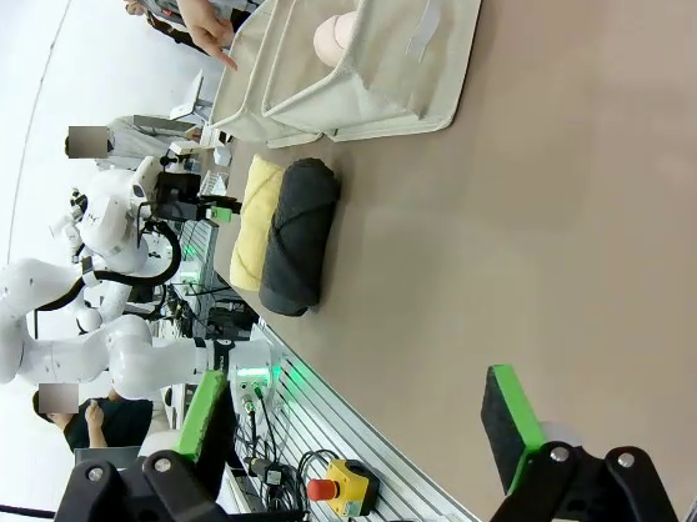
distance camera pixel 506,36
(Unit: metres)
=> 0.375 m
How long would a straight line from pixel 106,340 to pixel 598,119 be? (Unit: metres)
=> 1.005 m
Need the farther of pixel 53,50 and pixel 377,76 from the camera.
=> pixel 53,50
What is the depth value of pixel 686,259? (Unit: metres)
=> 0.220 m
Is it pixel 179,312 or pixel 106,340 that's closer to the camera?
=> pixel 106,340
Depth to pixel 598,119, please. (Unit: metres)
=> 0.285 m
